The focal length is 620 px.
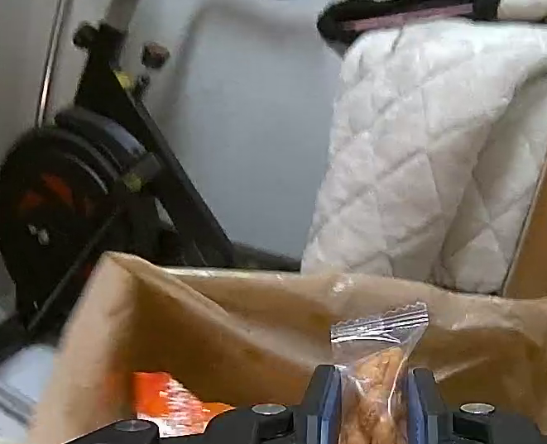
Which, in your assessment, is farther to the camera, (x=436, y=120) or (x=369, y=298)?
(x=436, y=120)

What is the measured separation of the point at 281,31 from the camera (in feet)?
4.231

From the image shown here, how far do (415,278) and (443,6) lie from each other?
0.417 metres

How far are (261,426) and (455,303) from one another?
0.272 meters

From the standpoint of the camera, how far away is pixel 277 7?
1.278 m

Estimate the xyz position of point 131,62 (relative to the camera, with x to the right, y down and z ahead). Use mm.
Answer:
(-283, -309, 1160)

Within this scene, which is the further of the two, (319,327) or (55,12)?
(55,12)

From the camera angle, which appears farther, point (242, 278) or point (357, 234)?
point (357, 234)

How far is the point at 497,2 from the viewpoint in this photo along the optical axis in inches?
31.02

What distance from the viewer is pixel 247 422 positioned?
10.0 centimetres

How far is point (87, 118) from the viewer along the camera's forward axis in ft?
3.883

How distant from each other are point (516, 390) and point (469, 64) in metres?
0.503

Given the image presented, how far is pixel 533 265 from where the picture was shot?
2.018 feet

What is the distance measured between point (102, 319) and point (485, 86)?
60.7 centimetres

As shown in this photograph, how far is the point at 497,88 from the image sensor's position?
72.6 cm

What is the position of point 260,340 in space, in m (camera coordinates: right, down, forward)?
(-0.008, 0.066, 0.344)

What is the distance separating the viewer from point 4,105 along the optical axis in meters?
1.413

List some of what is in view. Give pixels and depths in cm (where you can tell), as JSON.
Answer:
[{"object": "clear-wrapped twisted snack", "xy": [375, 404]}, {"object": "open paper bag", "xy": [234, 313], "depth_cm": 34.4}]
